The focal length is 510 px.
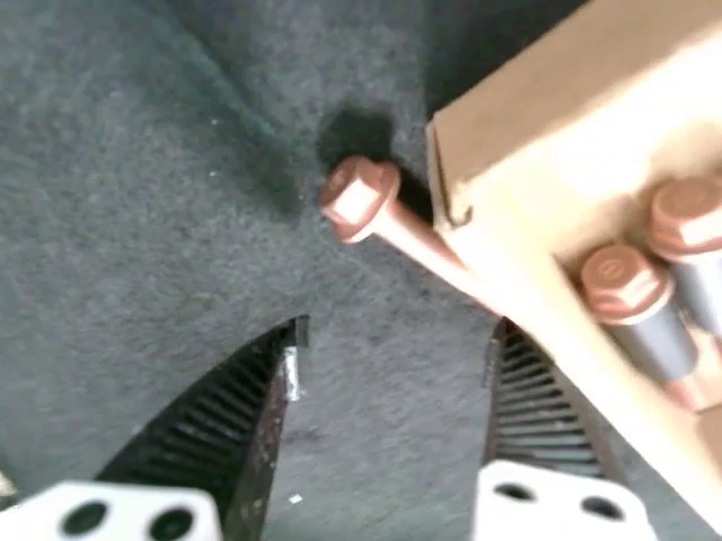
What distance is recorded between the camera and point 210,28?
4.46 inches

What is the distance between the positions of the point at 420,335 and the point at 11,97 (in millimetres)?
128

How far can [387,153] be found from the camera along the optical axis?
5.00 inches

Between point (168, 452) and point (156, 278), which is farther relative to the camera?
point (156, 278)

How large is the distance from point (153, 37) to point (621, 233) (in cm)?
12.4

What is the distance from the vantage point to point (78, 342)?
0.175m

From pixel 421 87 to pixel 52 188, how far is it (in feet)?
0.339

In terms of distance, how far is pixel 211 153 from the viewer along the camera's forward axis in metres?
0.130

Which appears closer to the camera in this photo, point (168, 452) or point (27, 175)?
point (168, 452)

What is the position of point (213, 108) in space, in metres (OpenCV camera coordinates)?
(-0.036, -0.039, 0.124)

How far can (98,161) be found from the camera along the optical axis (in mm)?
135

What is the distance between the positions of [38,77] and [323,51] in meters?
0.070

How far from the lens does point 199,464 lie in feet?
0.276

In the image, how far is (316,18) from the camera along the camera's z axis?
0.110m

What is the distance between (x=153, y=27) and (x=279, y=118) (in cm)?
3.3

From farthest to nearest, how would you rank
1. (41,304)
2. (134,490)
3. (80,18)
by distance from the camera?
(41,304) > (80,18) > (134,490)

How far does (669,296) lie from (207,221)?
12.4cm

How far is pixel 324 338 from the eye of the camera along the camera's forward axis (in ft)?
0.542

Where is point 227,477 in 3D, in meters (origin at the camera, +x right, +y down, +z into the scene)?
(-0.022, 0.034, 0.083)

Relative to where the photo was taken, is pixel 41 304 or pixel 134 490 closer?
pixel 134 490

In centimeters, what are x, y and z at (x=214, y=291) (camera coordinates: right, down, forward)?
(-4.6, 0.7, 15.7)

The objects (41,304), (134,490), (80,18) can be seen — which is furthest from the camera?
(41,304)

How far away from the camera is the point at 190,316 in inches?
6.45
